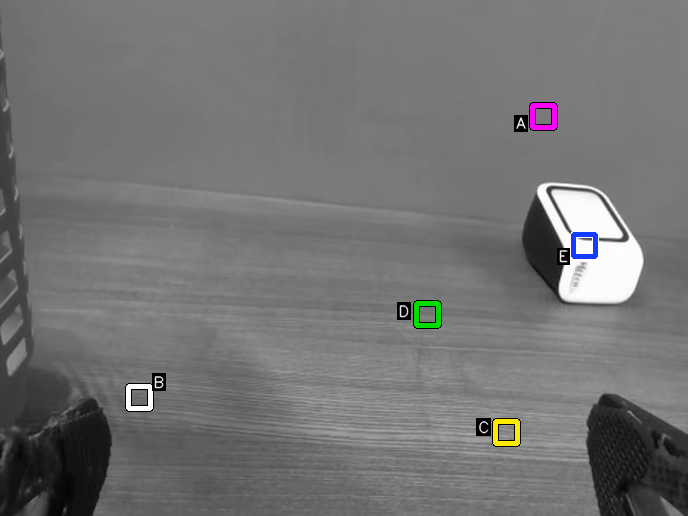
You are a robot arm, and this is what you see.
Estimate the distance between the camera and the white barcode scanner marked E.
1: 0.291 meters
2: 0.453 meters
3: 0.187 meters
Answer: 2
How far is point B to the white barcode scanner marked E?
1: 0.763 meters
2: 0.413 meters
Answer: 2
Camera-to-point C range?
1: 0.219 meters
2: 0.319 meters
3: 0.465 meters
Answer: 2
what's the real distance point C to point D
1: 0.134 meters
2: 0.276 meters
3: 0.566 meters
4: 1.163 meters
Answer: 1
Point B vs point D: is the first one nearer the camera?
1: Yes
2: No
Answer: 1
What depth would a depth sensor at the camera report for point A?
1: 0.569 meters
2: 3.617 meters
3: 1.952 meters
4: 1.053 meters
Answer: 1
